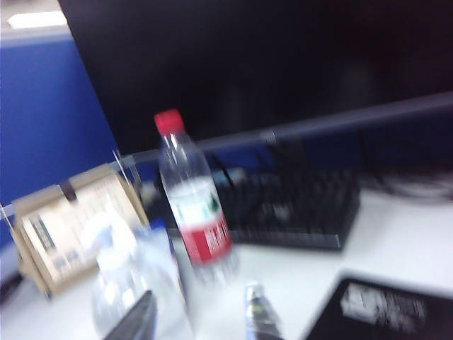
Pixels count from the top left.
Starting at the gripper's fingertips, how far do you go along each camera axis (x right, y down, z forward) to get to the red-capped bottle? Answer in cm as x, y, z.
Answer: (-4.3, -2.2, 29.6)
